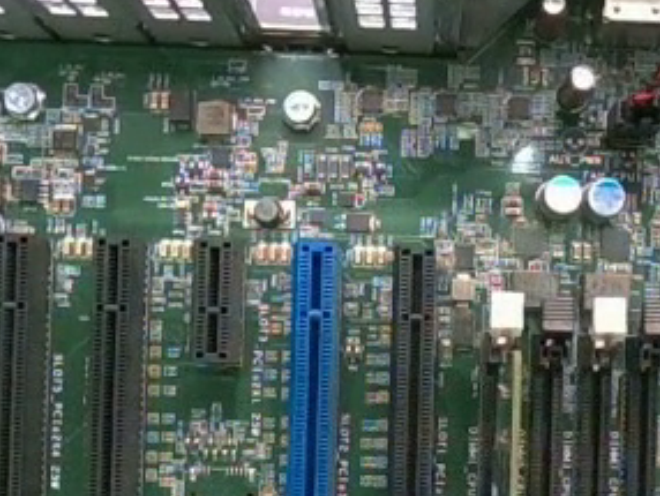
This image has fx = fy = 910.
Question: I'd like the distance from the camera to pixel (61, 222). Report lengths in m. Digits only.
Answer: 0.205

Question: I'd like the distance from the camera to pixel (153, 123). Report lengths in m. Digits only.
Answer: 0.206

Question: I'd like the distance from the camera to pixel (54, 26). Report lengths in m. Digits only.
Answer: 0.202

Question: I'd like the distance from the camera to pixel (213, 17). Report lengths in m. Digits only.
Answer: 0.191

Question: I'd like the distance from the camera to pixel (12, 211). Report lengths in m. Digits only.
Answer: 0.206

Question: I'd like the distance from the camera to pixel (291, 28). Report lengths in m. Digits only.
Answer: 0.195

